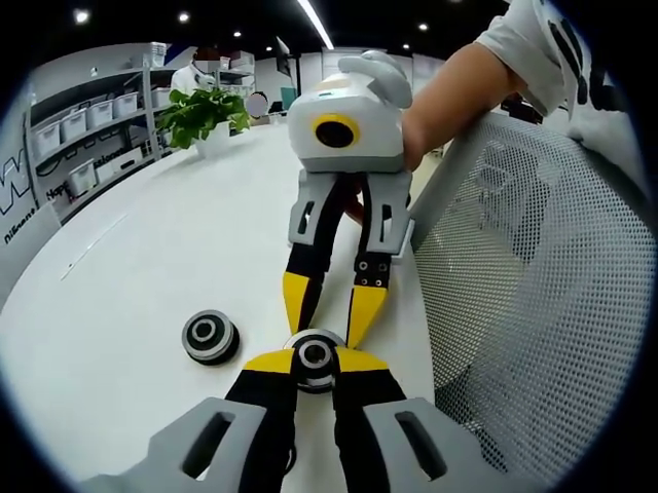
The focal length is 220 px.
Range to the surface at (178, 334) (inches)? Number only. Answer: 5.7
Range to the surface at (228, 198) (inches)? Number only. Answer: 13.8
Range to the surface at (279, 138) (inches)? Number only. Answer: 34.5
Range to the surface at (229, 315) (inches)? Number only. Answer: 6.5
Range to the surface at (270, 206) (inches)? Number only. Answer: 12.5
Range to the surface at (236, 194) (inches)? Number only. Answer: 14.2
